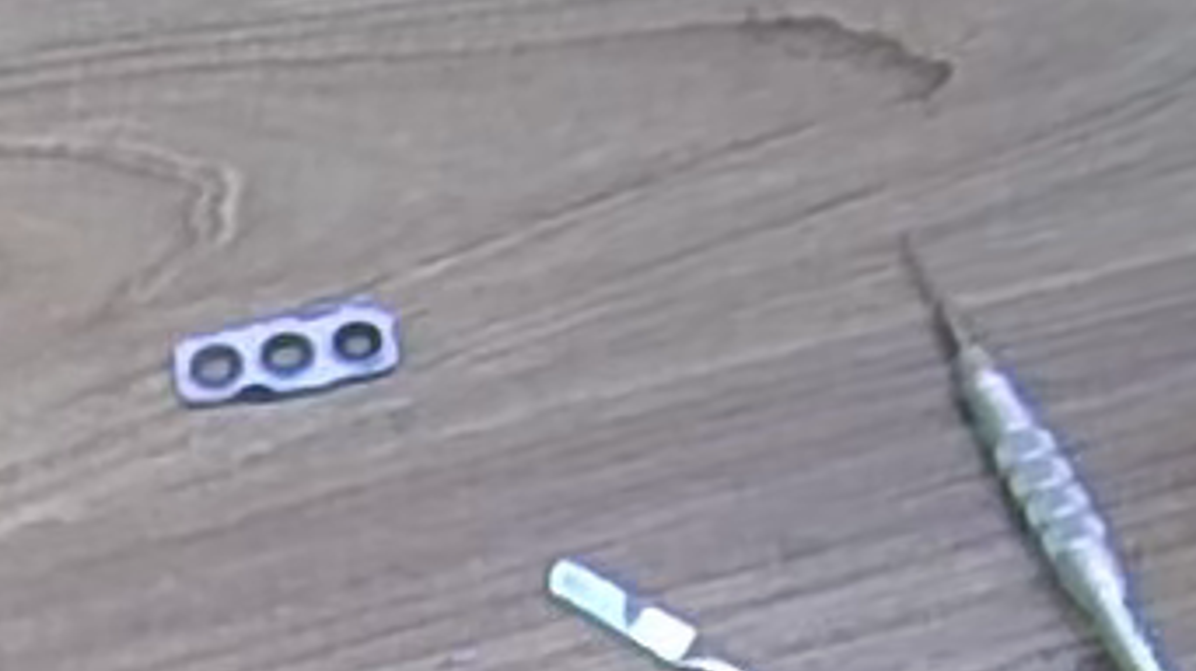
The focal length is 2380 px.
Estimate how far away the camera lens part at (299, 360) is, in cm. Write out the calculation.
Edges: (171, 382), (400, 332)
True size: about 4.4 cm
Size in the image = sqrt((400 - 171)^2 + (382 - 332)^2) = 234 px
Distance = focal length * true size / size in the image = 2380 * 4.4 / 234 = 44.8 cm
